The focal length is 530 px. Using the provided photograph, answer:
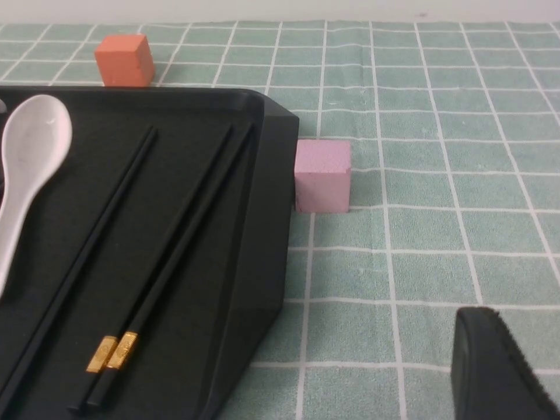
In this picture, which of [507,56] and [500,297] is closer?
[500,297]

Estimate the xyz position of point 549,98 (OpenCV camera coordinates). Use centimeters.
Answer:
(23.9, -9.9, 45.6)

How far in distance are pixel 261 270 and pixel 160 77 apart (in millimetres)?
324

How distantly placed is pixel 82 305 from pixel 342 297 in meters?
0.15

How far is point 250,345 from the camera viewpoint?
260mm

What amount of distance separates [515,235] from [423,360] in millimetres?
117

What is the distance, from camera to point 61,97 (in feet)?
1.57

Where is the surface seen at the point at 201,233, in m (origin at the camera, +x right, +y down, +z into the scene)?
(-0.051, 0.015, 0.354)

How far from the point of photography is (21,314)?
31.4 cm

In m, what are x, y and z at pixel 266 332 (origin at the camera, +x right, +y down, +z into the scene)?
(-0.007, 0.061, 0.264)

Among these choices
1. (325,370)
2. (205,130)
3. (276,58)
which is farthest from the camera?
(276,58)

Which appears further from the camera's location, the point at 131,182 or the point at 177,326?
the point at 131,182

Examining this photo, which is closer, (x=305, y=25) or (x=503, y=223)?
(x=503, y=223)

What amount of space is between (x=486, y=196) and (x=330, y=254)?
0.12 metres

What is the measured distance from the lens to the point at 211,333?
0.29 m

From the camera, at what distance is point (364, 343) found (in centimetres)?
27.8

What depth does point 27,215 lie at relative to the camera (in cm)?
38.1

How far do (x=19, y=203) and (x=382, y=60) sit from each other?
0.35m

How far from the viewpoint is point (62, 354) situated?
291 mm

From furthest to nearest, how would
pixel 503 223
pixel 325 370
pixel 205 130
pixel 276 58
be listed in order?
pixel 276 58 → pixel 205 130 → pixel 503 223 → pixel 325 370

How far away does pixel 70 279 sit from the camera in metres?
0.33

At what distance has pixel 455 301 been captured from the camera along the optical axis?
29.3 cm

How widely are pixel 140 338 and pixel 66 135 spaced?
0.626 feet
